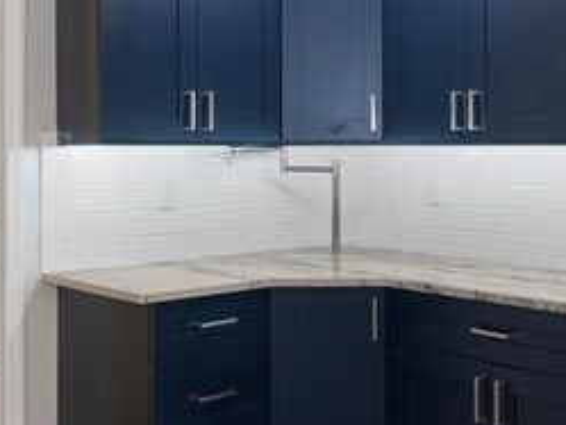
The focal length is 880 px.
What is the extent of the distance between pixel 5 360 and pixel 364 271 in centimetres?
133

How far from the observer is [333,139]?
3.53 m

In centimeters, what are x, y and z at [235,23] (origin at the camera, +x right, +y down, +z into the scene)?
(-18, -73, 338)

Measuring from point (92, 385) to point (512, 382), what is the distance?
1.46 metres

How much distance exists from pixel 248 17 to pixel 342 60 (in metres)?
0.41

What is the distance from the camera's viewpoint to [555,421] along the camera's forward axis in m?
2.60

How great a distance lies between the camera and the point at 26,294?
3304 mm

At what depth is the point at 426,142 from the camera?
131 inches

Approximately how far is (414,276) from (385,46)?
0.98 metres

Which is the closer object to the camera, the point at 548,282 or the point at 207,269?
the point at 548,282

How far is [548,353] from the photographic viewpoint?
8.52 ft

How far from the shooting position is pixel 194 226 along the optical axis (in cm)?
373

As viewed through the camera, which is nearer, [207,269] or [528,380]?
[528,380]

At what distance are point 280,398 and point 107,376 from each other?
1.97 ft

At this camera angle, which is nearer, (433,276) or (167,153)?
(433,276)

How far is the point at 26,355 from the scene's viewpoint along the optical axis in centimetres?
332

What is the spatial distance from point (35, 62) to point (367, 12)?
4.20ft

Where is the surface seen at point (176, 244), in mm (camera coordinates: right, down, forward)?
(-430, 127, 3669)

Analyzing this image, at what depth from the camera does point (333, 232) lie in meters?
3.94

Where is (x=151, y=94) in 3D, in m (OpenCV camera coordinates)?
(-0.46, -0.42, 3.17)

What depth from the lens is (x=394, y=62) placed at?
3.44 m
